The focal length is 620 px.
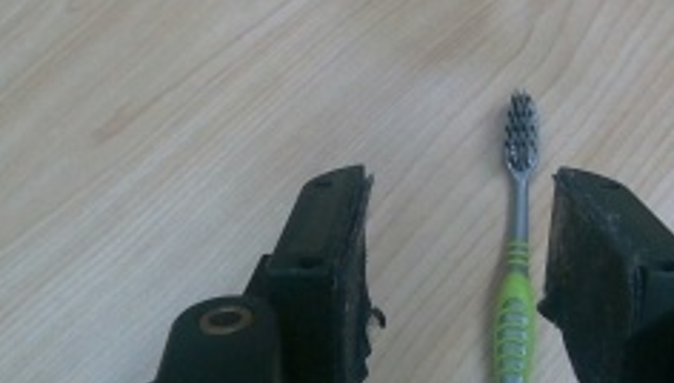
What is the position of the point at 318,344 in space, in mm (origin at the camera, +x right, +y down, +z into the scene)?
(-2, 20, 80)

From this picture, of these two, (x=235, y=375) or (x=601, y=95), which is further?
(x=601, y=95)

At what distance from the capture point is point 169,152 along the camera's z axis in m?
0.246

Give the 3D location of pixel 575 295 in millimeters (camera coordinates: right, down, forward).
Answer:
(39, 17, 96)

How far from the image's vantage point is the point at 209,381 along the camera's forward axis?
0.065 m

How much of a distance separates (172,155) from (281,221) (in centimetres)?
5.1

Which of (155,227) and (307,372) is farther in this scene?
(155,227)

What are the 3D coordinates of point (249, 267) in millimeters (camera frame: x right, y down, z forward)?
(-31, 27, 227)

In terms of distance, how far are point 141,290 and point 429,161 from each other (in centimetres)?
11.4

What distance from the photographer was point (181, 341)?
7.1 centimetres

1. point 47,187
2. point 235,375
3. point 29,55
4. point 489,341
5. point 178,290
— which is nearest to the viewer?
point 235,375

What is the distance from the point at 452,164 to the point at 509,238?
35 millimetres

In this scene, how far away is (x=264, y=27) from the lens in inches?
10.19

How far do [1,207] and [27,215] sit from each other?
0.011 m

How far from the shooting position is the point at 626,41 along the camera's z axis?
0.778 ft

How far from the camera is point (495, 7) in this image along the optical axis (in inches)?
9.81

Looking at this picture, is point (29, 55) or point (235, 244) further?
point (29, 55)

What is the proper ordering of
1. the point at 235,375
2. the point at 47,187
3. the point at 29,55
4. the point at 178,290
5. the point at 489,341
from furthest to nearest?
the point at 29,55, the point at 47,187, the point at 178,290, the point at 489,341, the point at 235,375

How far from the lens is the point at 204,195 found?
0.781 feet

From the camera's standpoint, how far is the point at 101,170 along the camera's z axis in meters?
0.247

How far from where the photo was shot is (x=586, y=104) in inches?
9.08

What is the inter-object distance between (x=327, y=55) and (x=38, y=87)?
4.59 inches

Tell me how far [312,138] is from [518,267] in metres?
0.091
